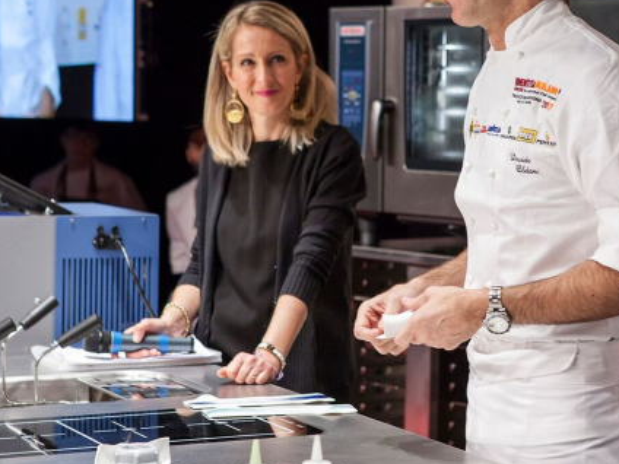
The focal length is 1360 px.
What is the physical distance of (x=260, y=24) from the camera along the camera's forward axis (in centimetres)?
284

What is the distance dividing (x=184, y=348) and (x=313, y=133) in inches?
21.1

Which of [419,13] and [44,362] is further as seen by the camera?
[419,13]

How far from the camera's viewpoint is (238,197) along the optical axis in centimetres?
287

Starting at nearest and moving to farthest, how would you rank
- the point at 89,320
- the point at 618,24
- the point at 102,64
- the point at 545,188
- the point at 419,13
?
the point at 545,188
the point at 89,320
the point at 618,24
the point at 419,13
the point at 102,64

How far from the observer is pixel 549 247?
6.34 ft

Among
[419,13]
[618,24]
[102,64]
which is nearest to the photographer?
[618,24]

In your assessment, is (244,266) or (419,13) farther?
(419,13)

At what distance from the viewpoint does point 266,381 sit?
2411 mm

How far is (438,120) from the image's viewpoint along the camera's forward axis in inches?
154

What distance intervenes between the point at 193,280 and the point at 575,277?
1.27 meters

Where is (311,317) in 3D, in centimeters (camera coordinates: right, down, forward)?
(0, 17, 279)

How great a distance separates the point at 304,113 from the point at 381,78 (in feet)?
4.11

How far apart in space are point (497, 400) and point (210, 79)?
123 cm

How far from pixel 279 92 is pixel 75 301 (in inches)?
24.0

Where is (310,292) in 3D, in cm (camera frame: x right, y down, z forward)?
(0, 12, 264)

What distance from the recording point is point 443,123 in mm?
3901

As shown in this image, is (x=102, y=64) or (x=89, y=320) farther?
(x=102, y=64)

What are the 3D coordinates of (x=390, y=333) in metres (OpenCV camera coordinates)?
(0.11, 0.14, 1.90)

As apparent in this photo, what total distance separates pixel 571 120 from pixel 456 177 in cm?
192

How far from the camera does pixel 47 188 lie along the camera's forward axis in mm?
6160

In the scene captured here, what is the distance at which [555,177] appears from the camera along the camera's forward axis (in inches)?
75.8

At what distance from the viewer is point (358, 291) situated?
408 cm
